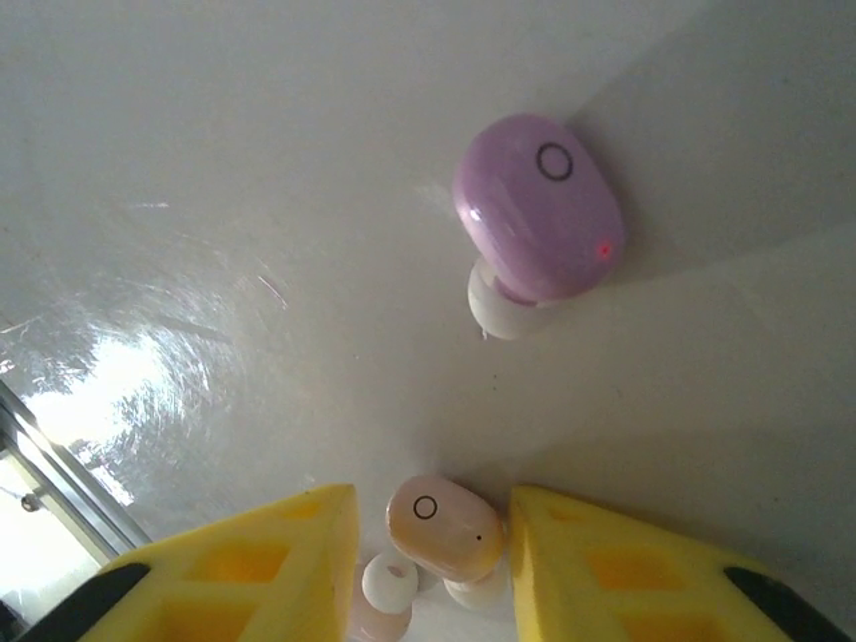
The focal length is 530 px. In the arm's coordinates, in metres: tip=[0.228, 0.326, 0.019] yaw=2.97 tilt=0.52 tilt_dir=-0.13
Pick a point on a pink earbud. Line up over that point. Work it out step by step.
Pink earbud: at (446, 526)
Spot straight below the gripper: (432, 508)
Error right in the picture ~ 0.004 m
Error up in the picture ~ 0.000 m
Picture right, in the arm's axes = (cos(yaw), sin(yaw)) = (cos(2.97), sin(2.97)) = (-0.985, 0.171)
Picture up, in the arm's axes = (-sin(yaw), cos(yaw)) = (-0.171, -0.985)
Move = error right * picture right + error up * picture up = 0.004 * (-0.985, 0.171) + 0.000 * (-0.171, -0.985) = (-0.004, 0.001) m
Target = tip + move = (0.228, 0.326) + (-0.004, 0.001) = (0.224, 0.327) m
Distance to move = sqrt((-0.004)**2 + 0.001**2) = 0.004 m
Lined up already (within 0.02 m)? 0.004 < 0.02, so yes
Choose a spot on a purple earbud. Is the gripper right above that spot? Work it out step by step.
Purple earbud: at (538, 225)
Spot straight below the gripper: (432, 508)
Error right in the picture ~ 0.016 m
Error up in the picture ~ 0.056 m
Picture right, in the arm's axes = (cos(yaw), sin(yaw)) = (cos(2.97), sin(2.97)) = (-0.985, 0.171)
Picture up, in the arm's axes = (-sin(yaw), cos(yaw)) = (-0.171, -0.985)
Move = error right * picture right + error up * picture up = 0.016 * (-0.985, 0.171) + 0.056 * (-0.171, -0.985) = (-0.025, -0.052) m
Target = tip + move = (0.228, 0.326) + (-0.025, -0.052) = (0.203, 0.274) m
Distance to move = sqrt((-0.025)**2 + (-0.052)**2) = 0.058 m
Lined up (within 0.02 m)? 0.058 >= 0.02, so no
